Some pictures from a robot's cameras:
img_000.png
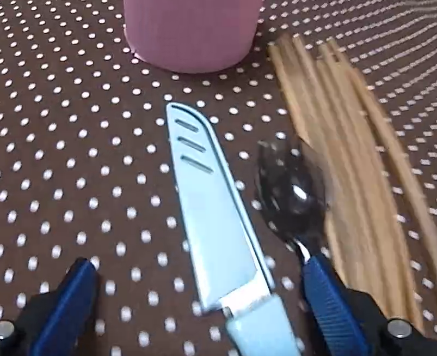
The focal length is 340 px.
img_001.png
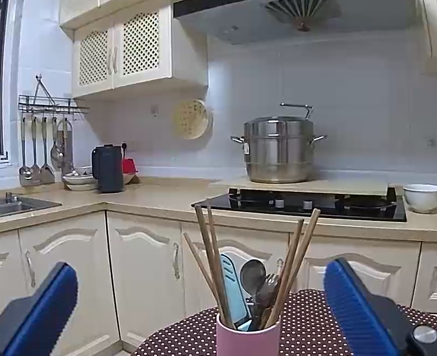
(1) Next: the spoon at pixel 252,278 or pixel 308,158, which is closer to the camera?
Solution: The spoon at pixel 252,278.
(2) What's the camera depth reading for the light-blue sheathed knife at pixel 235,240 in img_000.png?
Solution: ~0.124 meters.
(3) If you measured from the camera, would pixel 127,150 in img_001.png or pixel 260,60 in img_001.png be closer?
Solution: Pixel 260,60 in img_001.png.
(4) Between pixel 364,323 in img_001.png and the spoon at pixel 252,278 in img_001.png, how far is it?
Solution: ~0.353 meters.
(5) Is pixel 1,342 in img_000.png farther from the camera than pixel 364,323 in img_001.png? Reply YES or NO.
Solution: NO.
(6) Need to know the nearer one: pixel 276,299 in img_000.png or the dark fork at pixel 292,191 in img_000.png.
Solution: Pixel 276,299 in img_000.png.
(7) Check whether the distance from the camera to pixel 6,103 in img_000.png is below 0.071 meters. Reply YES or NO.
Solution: NO.
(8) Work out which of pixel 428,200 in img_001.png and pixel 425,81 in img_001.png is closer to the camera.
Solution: Pixel 428,200 in img_001.png.
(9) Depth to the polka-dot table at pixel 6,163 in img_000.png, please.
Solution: ~0.128 meters.
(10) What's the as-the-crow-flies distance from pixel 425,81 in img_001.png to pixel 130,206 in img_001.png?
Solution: ~1.326 meters.
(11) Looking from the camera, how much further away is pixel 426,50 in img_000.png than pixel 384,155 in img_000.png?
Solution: ~0.067 meters.
